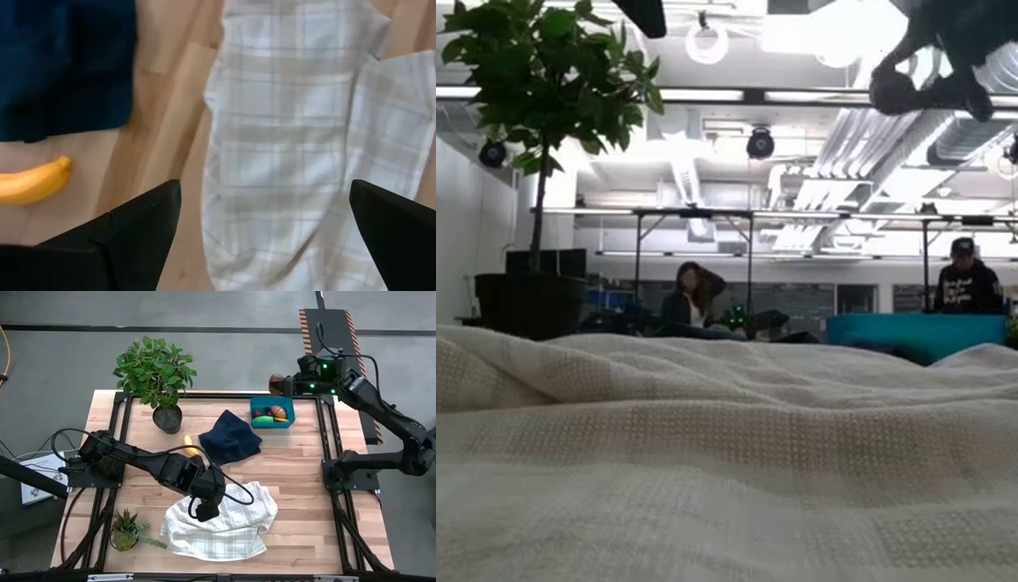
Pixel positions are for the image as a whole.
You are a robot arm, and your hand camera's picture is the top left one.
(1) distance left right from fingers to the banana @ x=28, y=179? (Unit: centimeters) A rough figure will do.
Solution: left: 25 centimeters
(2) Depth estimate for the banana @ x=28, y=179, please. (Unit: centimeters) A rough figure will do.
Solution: approx. 28 centimeters
